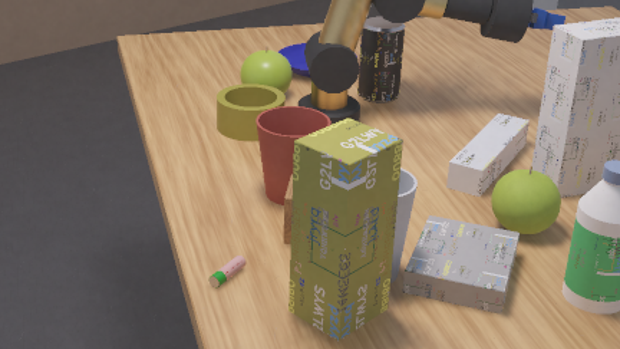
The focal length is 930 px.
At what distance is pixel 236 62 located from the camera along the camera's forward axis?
159.3cm

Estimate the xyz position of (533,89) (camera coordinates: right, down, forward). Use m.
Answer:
(0.363, -0.138, 1.528)

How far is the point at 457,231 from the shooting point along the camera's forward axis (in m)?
1.060

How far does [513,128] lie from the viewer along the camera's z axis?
50.94 inches

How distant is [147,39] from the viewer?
168.3 cm

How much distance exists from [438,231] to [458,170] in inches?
6.26

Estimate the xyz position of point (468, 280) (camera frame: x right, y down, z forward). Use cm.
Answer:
(16.4, 11.0, 97.4)

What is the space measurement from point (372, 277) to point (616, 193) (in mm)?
255

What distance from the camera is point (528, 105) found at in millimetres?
1469

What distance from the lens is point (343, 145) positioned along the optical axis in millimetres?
863

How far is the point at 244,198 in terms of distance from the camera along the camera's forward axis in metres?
1.167

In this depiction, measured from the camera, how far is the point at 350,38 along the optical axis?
4.240ft

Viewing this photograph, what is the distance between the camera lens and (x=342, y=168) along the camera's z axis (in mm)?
838

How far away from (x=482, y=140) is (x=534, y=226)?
0.204 meters

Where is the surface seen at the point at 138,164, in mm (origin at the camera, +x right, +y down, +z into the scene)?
(-519, -30, 2791)
